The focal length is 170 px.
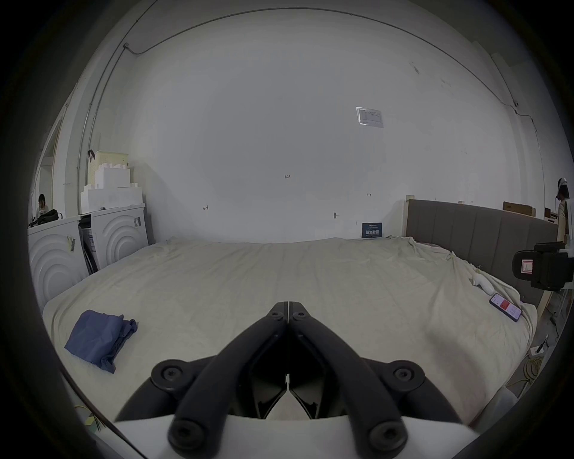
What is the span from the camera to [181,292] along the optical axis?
49.8 cm

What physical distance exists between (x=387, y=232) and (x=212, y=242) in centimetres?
134.5

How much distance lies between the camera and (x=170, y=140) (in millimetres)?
1097

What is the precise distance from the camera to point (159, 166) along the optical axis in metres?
1.143

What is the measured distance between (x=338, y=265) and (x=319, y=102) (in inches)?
45.50

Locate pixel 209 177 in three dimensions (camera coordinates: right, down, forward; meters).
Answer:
(-0.591, -0.397, 1.162)

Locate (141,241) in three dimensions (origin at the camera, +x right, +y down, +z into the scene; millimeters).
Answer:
(-1209, 92, 1061)

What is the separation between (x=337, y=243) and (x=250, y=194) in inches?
27.21

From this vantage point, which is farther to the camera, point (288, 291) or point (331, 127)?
point (331, 127)

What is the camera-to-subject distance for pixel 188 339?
0.999 feet

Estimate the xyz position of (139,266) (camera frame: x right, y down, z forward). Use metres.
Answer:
(-0.782, 0.193, 0.660)

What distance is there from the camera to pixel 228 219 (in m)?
1.220

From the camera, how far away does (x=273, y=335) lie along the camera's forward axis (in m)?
0.074

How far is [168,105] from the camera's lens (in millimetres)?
1023

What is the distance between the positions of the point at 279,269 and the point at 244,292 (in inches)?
8.47

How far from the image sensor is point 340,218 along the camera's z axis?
3.936 ft

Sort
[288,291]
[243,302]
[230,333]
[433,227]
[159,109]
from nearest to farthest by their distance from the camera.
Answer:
[230,333] < [243,302] < [288,291] < [433,227] < [159,109]

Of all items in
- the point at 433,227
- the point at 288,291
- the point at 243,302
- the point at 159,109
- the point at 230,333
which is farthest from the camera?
the point at 159,109

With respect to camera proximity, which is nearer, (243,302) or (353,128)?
(243,302)

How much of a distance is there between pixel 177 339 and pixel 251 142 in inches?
47.48

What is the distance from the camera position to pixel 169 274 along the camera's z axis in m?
0.625

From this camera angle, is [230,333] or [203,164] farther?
[203,164]

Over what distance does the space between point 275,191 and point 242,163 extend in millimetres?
319
